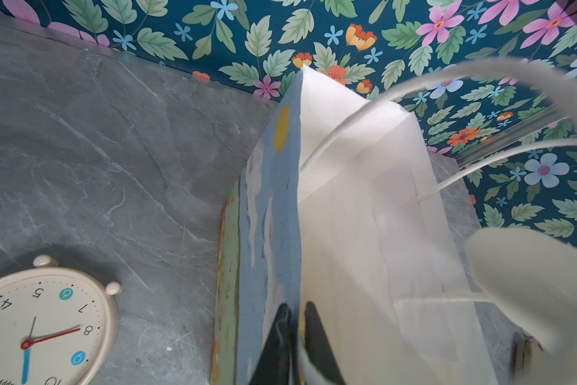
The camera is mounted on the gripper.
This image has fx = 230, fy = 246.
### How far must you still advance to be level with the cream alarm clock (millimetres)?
78 mm

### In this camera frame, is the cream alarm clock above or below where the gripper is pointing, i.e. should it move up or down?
down

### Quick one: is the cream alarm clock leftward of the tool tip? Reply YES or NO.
YES

